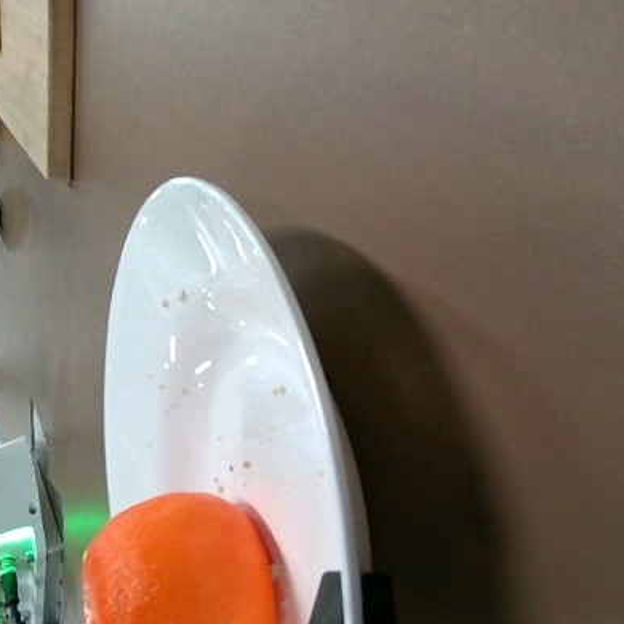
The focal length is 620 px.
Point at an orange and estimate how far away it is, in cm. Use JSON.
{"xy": [178, 575], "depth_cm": 19.5}
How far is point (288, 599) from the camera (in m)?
0.215
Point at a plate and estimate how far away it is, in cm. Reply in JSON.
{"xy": [220, 408], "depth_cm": 25.4}
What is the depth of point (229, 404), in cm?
24.6
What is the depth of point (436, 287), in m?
0.156
